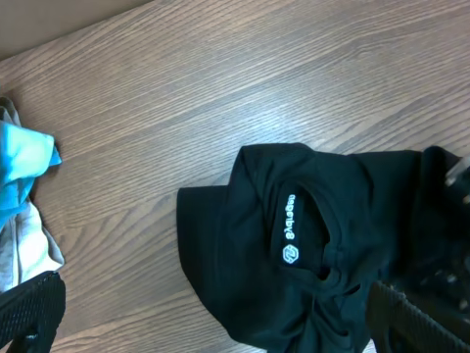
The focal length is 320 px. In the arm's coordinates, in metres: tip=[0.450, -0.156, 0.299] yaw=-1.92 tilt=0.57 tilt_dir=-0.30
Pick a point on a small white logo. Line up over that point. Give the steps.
Small white logo: pixel (291, 251)
Spot straight below the gripper: (223, 232)
Gap right in the image ≈ 0.075 m
Gap up in the image ≈ -0.019 m
Image right, in the arm's axes = (cos(yaw), sin(yaw)) = (cos(-1.92), sin(-1.92)) = (-0.342, -0.940)
Image up, in the arm's axes = (-sin(yaw), cos(yaw)) = (0.940, -0.342)
Move = gap right × image right + gap up × image up = 0.075 × (-0.342, -0.940) + (-0.019) × (0.940, -0.342) = (-0.044, -0.064) m
Target = tip + move = (0.450, -0.156) + (-0.044, -0.064) = (0.406, -0.220) m
Distance to move = √((-0.044)² + (-0.064)²) = 0.078 m
Lined up before moving (within 0.02 m)? 0.078 ≥ 0.02, so no
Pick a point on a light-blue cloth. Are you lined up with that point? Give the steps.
Light-blue cloth: pixel (25, 152)
Spot straight below the gripper: (223, 232)
Gap right in the image ≈ -0.229 m
Gap up in the image ≈ 0.090 m
Image right, in the arm's axes = (cos(yaw), sin(yaw)) = (cos(-1.92), sin(-1.92)) = (-0.342, -0.940)
Image up, in the arm's axes = (-sin(yaw), cos(yaw)) = (0.940, -0.342)
Move = gap right × image right + gap up × image up = -0.229 × (-0.342, -0.940) + 0.090 × (0.940, -0.342) = (0.163, 0.184) m
Target = tip + move = (0.450, -0.156) + (0.163, 0.184) = (0.613, 0.028) m
Distance to move = √(0.163² + 0.184²) = 0.246 m
Lined up (within 0.02 m)? 0.246 ≥ 0.02, so no
